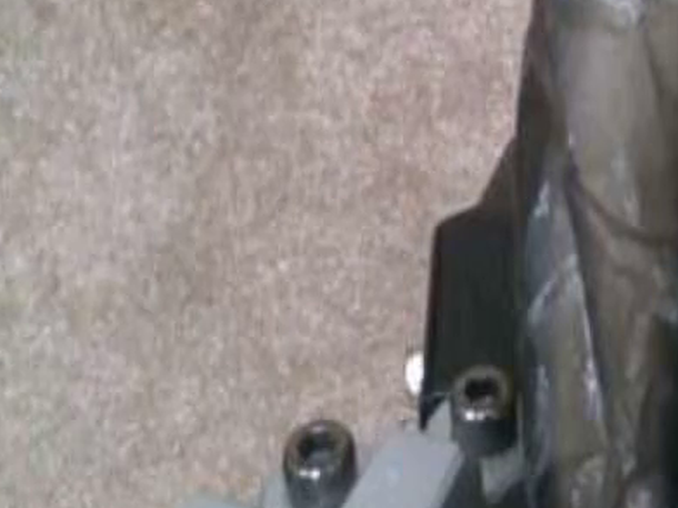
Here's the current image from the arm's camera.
Operator: Work out how far the point at (492,26) is from the camera's viewpoint. Roughly is fine.
Robot: 22 inches
Operator: Work out how far the point at (179,144) is from the camera's viewpoint. Roughly is fine.
Robot: 22 inches
Operator: Work out how far the point at (120,268) is from the camera's viewpoint. Roughly is fine.
Robot: 21 inches
Operator: Work out how far the point at (115,80) is from the camera's viewpoint. Roughly is fine.
Robot: 23 inches
